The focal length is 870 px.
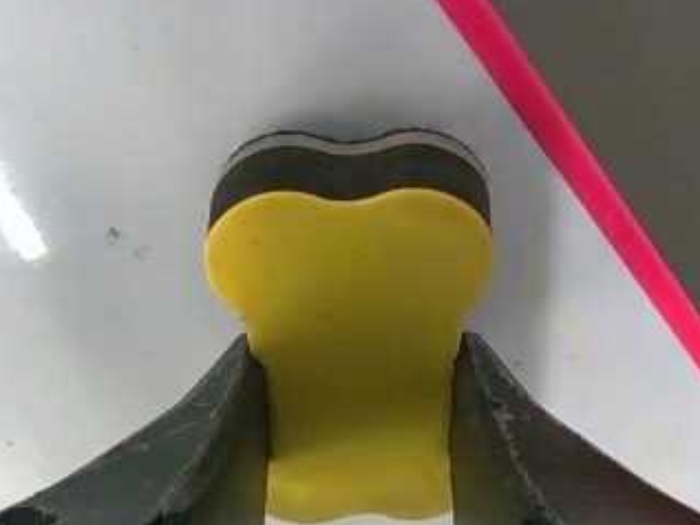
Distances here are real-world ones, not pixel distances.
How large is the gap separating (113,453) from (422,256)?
4.8 centimetres

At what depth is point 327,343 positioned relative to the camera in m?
0.127

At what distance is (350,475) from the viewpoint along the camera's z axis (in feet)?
0.463

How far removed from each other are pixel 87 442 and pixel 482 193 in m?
0.088

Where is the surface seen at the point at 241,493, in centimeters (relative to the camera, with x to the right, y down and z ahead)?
(-1.3, 2.9, 10.9)

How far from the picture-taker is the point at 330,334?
126 millimetres

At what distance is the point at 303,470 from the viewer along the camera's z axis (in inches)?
5.52

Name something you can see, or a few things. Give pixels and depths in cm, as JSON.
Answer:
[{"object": "yellow eraser", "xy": [343, 281], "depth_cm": 12.1}]

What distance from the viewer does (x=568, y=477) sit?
0.088m

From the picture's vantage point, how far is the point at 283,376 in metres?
0.129

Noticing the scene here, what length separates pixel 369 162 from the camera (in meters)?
0.121

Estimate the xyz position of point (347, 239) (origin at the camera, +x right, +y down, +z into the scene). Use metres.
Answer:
(0.000, -0.003, 0.118)

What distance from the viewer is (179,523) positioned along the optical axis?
7.5 centimetres

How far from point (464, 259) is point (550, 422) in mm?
26
